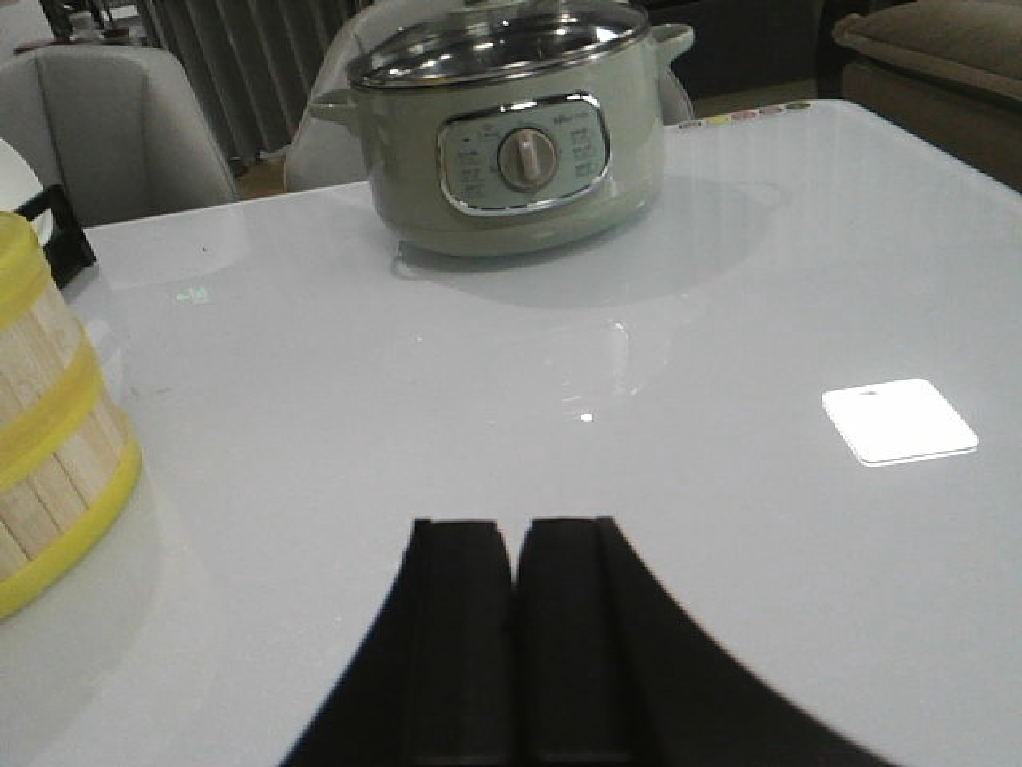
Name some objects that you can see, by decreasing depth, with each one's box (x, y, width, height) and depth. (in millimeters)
- brown sofa: [834, 0, 188, 190], 1283 mm
- brown cushion: [834, 0, 188, 102], 1270 mm
- gray upholstered chair: [0, 45, 238, 180], 964 mm
- gray upholstered chair: [284, 0, 409, 192], 934 mm
- black plastic object: [16, 185, 80, 103], 743 mm
- green electric cooking pot: [310, 0, 383, 256], 539 mm
- yellow wooden barrel container: [0, 213, 141, 405], 392 mm
- white square card: [822, 379, 157, 88], 383 mm
- black plastic object: [519, 518, 369, 249], 86 mm
- black plastic object: [284, 521, 230, 246], 82 mm

